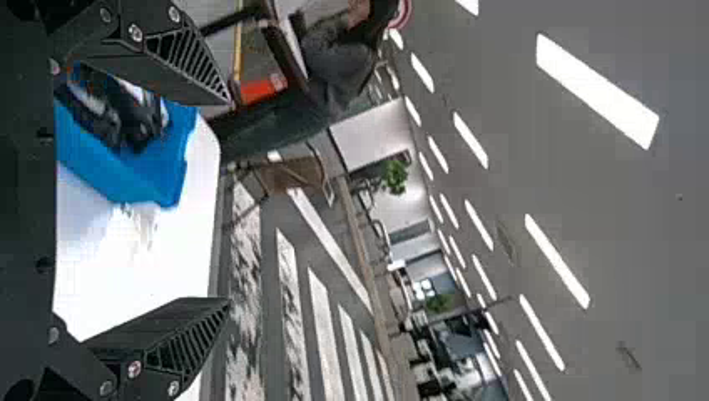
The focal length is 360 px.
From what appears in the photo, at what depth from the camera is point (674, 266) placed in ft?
7.754

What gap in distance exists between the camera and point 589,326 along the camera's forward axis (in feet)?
12.253

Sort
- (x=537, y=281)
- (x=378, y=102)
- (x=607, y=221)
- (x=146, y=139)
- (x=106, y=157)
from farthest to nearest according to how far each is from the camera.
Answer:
(x=378, y=102) > (x=537, y=281) > (x=607, y=221) > (x=146, y=139) > (x=106, y=157)

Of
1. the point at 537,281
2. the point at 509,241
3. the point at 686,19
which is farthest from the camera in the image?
the point at 509,241

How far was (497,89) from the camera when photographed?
413.9 cm

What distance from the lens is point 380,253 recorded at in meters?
8.179

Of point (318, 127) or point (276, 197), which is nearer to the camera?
point (318, 127)

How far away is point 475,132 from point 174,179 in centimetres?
519.2

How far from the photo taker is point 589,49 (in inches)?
99.09

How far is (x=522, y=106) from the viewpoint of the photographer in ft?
12.137

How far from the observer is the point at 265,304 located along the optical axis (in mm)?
2577

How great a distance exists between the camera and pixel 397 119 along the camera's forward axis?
8647 millimetres

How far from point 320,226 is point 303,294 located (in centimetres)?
181.3

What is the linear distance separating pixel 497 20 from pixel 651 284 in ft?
8.995

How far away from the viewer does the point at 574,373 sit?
4.402m

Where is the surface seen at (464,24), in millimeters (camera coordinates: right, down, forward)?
(1285, -2156, 4441)

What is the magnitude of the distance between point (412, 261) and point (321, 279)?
14.141 ft

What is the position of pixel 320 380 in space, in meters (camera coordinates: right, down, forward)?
(-0.329, 1.520, 3.028)

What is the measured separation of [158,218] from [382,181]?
8219 millimetres

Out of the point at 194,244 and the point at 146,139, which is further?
the point at 194,244

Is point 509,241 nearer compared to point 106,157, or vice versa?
point 106,157

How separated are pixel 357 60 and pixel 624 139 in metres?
2.029

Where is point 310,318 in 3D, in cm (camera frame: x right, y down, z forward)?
(-45.8, 110.8, 336.4)
